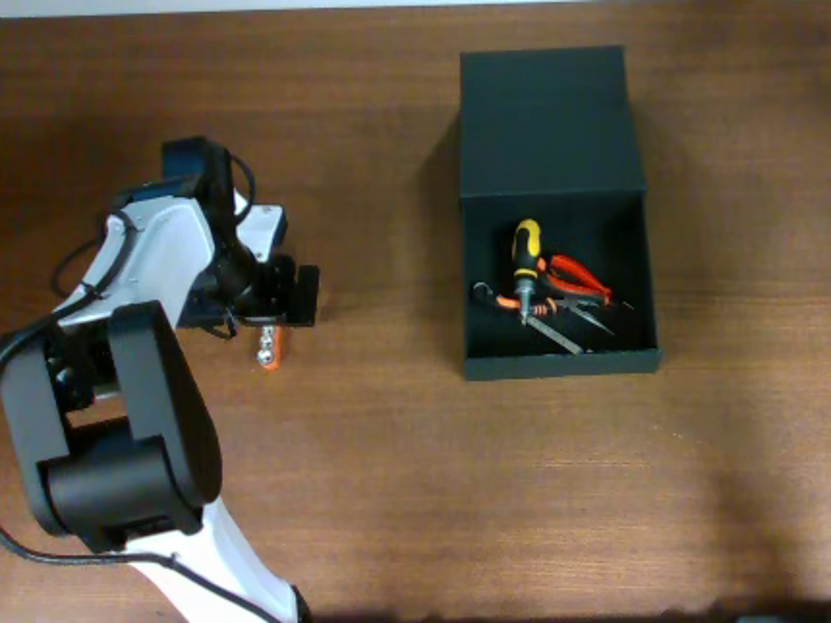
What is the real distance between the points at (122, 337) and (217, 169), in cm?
32.9
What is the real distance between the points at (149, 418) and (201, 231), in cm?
20.7
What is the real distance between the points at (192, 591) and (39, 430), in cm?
15.8
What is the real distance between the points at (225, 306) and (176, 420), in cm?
34.1
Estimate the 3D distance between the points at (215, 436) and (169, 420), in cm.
5.9
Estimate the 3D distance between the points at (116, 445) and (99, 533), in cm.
5.7
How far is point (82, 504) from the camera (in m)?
0.494
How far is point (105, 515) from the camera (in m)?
0.499
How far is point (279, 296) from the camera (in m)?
0.848
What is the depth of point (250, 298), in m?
0.827
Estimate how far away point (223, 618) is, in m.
0.608
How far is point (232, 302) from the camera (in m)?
0.816
